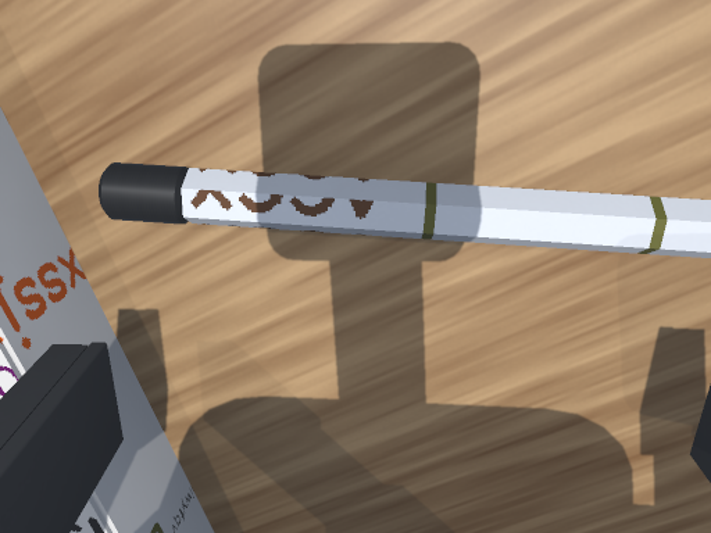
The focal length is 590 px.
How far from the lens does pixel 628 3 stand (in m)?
0.089

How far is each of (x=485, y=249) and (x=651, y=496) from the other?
6.5 cm

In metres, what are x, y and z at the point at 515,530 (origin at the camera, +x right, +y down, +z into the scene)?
(0.035, 0.057, 0.129)

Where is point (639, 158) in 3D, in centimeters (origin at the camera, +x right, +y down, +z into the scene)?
(4.7, -1.8, 9.8)

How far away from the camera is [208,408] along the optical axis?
12.3cm

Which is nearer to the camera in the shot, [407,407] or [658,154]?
[658,154]

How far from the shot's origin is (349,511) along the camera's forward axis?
0.428 feet

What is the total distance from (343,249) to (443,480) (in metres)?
0.055

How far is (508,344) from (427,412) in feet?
0.072

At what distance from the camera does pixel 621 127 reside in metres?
0.096

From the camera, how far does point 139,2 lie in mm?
95

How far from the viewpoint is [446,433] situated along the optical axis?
121 mm

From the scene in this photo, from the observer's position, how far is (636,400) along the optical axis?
0.375 ft

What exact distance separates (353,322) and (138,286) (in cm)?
4.2

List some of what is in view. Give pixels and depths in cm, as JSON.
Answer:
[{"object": "pencil", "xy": [407, 210], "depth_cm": 9.4}]

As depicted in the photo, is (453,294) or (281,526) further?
(281,526)

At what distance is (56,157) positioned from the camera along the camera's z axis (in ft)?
0.346

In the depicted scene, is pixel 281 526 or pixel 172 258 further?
pixel 281 526
